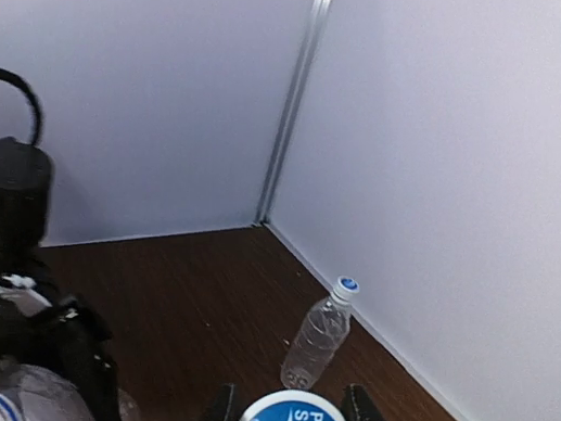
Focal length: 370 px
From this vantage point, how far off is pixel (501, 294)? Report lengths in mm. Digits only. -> 504
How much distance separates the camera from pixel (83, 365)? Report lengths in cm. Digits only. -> 17.2
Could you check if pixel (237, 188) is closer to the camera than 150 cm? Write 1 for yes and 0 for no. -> 1
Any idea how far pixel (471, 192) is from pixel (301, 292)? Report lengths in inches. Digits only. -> 15.7
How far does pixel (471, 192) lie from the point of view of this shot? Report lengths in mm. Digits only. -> 543
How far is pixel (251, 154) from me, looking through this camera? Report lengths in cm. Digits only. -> 90.0
